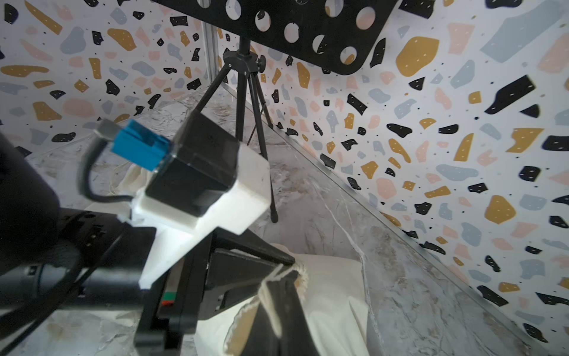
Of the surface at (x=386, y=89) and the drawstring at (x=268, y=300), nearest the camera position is the drawstring at (x=268, y=300).
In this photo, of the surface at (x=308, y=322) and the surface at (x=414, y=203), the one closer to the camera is the surface at (x=308, y=322).
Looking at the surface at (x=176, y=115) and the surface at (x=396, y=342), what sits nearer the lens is the surface at (x=396, y=342).
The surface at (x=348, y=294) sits thirty-two centimetres from the camera.
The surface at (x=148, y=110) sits sixty-seven centimetres from the camera.
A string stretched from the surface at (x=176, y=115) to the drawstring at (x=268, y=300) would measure sixty-seven centimetres.
